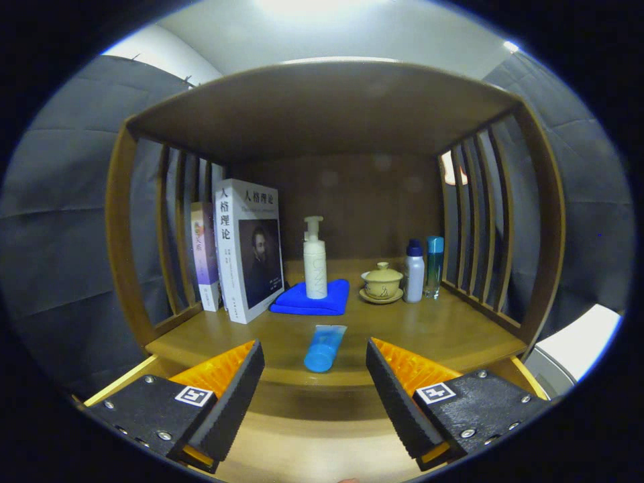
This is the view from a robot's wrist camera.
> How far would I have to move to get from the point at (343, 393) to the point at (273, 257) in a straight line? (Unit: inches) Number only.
12.6
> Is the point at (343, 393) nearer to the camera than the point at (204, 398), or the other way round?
point at (204, 398)
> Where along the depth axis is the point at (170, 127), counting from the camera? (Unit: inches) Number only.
9.1
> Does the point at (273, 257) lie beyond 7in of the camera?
yes
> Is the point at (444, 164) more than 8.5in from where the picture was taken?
yes
